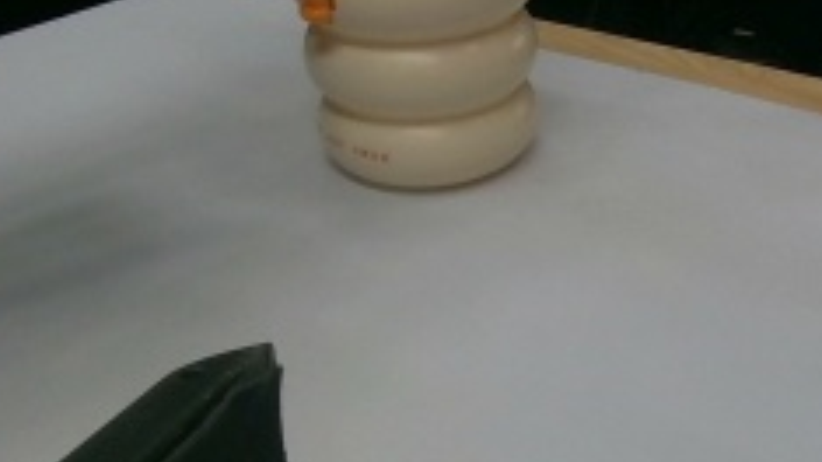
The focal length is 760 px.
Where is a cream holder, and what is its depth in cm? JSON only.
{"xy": [417, 47], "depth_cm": 29.7}
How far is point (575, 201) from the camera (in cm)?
33.3
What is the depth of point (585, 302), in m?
0.277
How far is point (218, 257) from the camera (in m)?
0.307
